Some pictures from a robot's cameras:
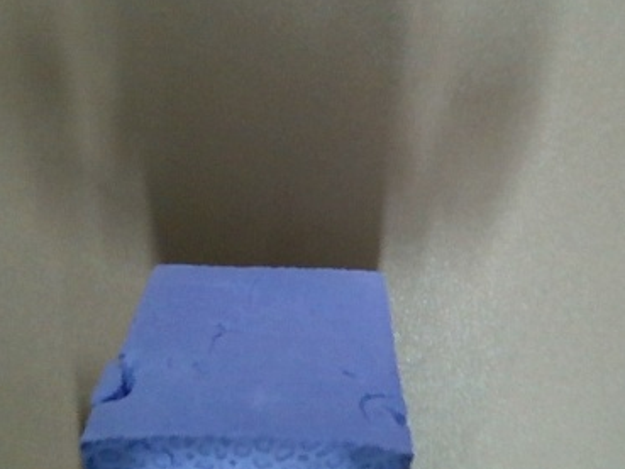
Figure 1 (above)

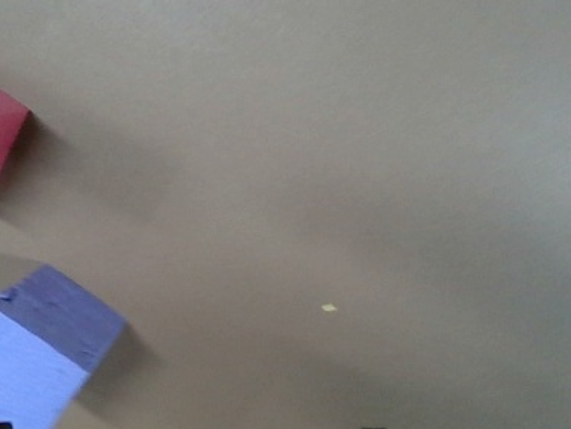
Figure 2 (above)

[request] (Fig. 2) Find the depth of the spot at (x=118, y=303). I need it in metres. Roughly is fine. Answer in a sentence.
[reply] Along the camera's viewing axis, the spot at (x=118, y=303) is 0.33 meters out.
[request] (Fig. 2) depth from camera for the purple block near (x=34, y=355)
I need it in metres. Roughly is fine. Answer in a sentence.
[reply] The camera sees the purple block near (x=34, y=355) at a depth of 0.28 meters.
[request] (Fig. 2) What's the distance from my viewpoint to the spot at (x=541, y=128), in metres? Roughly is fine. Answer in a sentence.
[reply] The distance between the lens and the spot at (x=541, y=128) is 0.30 meters.
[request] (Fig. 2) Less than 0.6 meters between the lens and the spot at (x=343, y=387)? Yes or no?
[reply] yes
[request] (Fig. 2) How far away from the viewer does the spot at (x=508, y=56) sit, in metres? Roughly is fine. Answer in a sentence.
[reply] The depth of the spot at (x=508, y=56) is 0.29 meters.
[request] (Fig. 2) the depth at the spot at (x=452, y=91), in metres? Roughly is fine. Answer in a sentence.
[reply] Along the camera's viewing axis, the spot at (x=452, y=91) is 0.30 meters out.
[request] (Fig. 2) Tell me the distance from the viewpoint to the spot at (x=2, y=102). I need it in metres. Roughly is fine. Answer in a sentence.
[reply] Relative to the camera, the spot at (x=2, y=102) sits at a depth of 0.29 meters.
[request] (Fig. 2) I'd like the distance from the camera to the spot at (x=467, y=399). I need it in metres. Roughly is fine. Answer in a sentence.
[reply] The spot at (x=467, y=399) sits 0.34 meters from the camera.
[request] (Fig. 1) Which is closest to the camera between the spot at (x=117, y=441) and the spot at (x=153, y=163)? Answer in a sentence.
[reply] The nearer to the camera, of the spot at (x=117, y=441) and the spot at (x=153, y=163), is the spot at (x=117, y=441).
